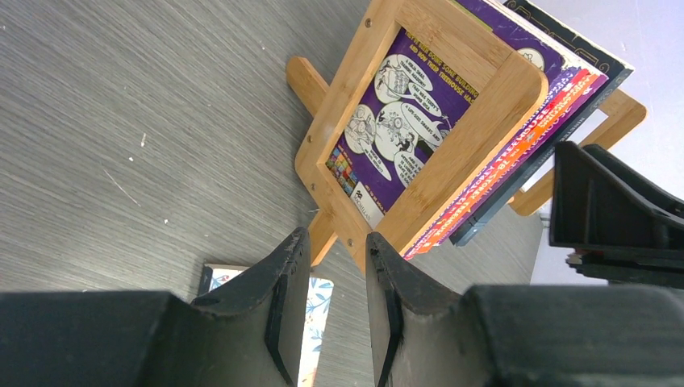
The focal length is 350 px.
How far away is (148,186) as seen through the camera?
0.277 metres

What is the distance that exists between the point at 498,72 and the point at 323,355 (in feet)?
1.155

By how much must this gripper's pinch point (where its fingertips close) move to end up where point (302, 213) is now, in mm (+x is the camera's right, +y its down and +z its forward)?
(-40, 1, 231)

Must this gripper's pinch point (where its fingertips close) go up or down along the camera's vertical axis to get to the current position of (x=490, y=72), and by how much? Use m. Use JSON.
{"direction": "up", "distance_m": 0.090}

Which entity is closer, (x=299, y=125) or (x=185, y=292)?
(x=185, y=292)

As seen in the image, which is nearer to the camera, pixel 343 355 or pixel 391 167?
pixel 391 167

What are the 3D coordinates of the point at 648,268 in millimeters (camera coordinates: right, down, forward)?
(204, 49, 230)

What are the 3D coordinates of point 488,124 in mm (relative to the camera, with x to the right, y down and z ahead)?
(87, -42, 207)

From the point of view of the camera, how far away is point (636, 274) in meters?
0.233

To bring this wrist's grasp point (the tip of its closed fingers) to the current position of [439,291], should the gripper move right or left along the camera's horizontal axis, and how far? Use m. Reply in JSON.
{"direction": "right", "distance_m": 0.025}

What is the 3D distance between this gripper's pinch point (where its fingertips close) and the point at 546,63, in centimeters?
15.2

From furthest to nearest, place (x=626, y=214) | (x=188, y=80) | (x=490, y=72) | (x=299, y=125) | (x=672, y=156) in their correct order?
(x=672, y=156) → (x=299, y=125) → (x=188, y=80) → (x=626, y=214) → (x=490, y=72)

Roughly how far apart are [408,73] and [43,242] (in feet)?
0.927

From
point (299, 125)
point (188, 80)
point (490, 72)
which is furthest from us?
point (299, 125)

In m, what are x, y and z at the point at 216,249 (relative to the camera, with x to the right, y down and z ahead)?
(-0.114, 0.049, 0.317)

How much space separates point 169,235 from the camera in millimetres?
289

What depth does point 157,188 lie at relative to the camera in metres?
0.282

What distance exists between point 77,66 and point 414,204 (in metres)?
0.259

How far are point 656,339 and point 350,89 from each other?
280 mm

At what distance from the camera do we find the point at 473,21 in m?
0.207

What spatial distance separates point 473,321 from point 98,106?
0.301m

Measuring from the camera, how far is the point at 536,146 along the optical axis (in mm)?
274

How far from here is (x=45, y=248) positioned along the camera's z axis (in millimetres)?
236

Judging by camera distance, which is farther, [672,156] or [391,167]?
[672,156]

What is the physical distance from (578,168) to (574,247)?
0.058 meters

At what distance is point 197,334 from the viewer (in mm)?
42

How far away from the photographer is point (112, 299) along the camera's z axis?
3.4cm
